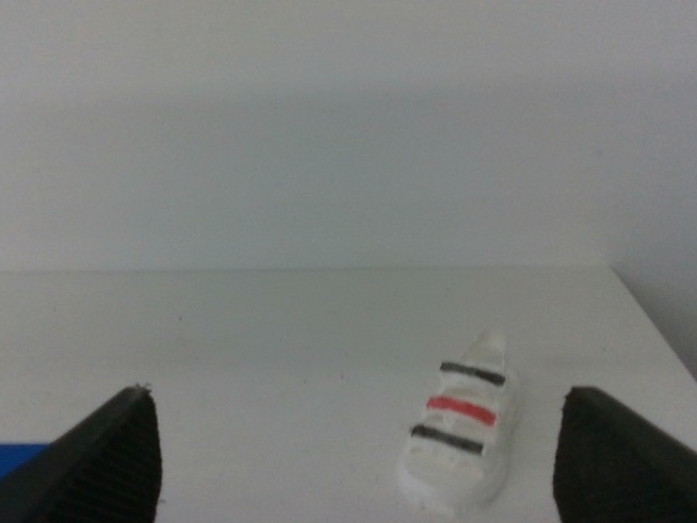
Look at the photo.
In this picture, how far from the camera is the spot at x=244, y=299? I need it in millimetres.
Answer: 602 millimetres
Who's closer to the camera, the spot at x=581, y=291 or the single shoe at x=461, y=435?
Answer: the single shoe at x=461, y=435
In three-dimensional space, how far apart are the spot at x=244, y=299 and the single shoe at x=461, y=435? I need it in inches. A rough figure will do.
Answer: 12 inches
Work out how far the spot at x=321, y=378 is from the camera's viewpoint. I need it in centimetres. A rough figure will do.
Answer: 48 centimetres
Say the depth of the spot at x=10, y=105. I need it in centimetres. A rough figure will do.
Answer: 60 centimetres
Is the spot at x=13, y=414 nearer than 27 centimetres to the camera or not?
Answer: no
